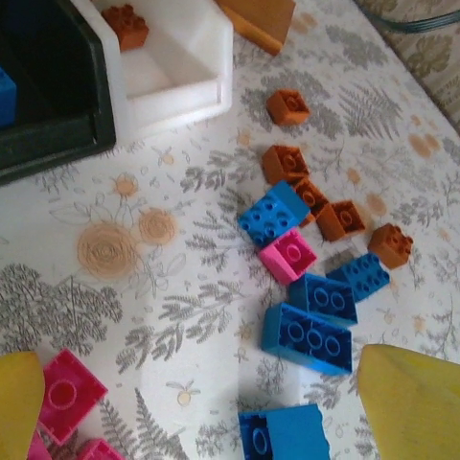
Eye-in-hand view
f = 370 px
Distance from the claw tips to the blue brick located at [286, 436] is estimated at 148 millimeters.
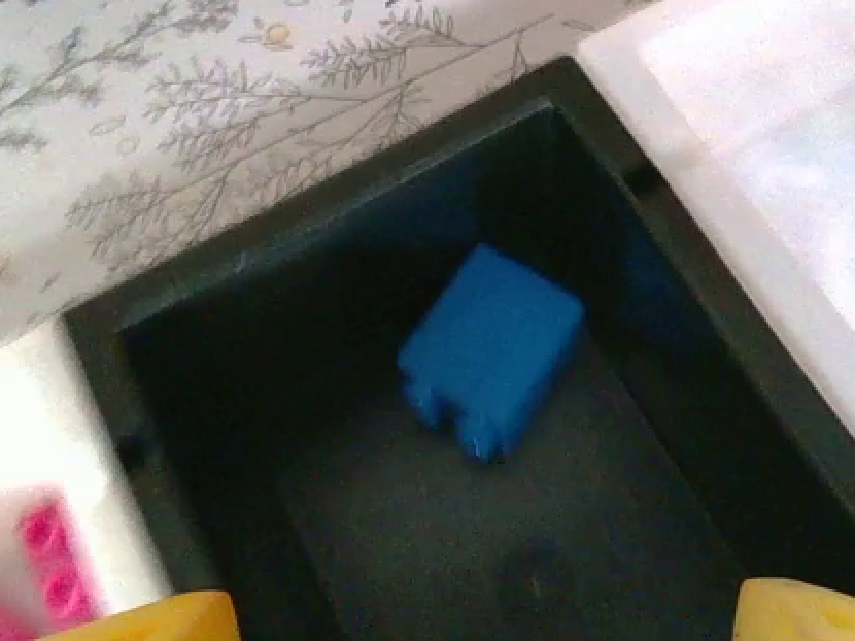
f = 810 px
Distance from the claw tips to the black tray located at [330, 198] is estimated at 98 millimeters.
